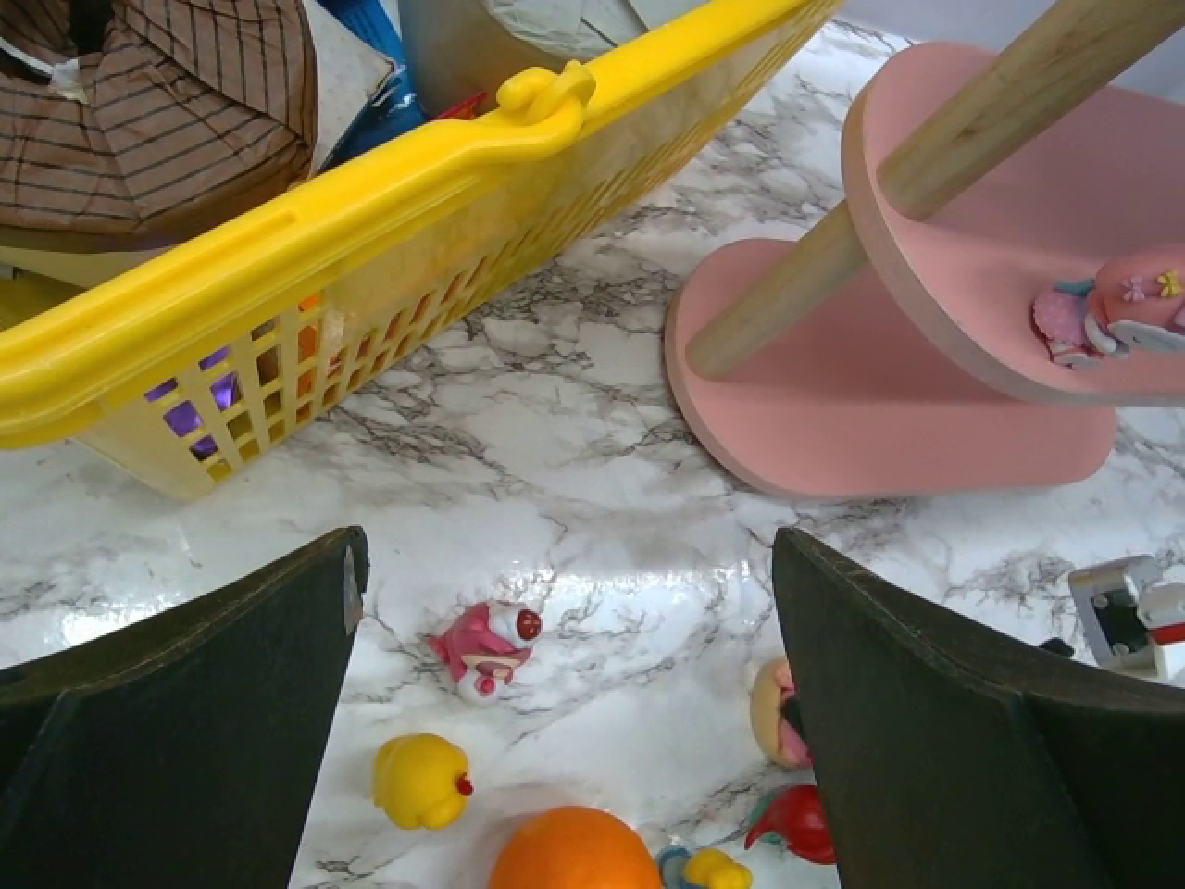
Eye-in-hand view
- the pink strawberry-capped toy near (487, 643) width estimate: 1.4 in
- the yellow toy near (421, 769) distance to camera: 11.7 in
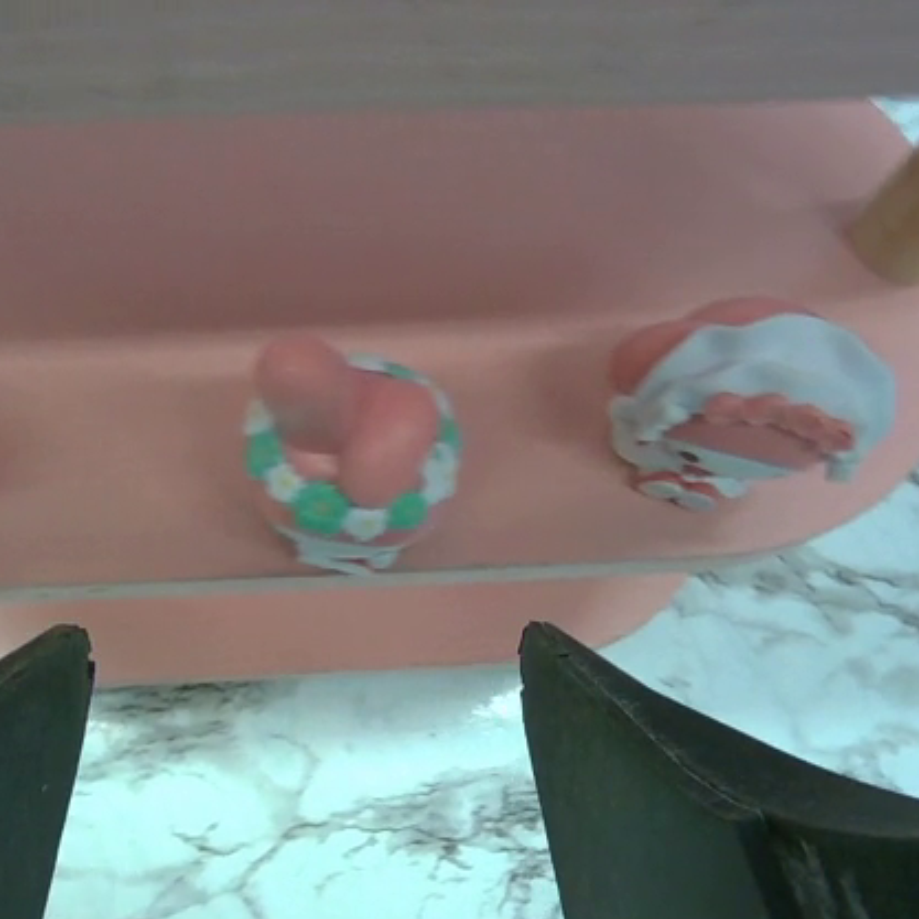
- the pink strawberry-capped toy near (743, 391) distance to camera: 6.7 in
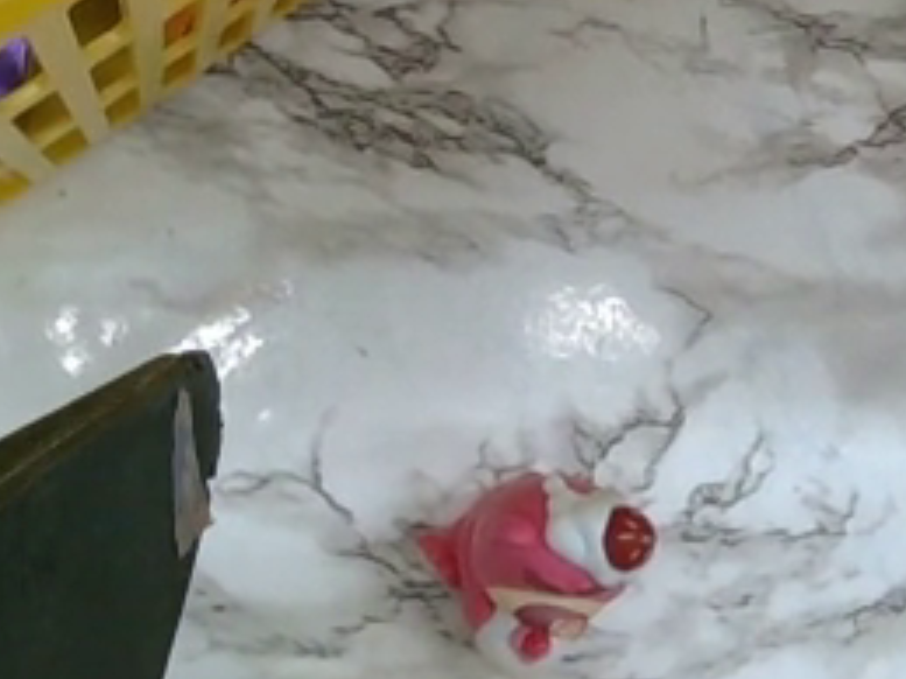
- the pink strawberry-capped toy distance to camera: 11.5 in
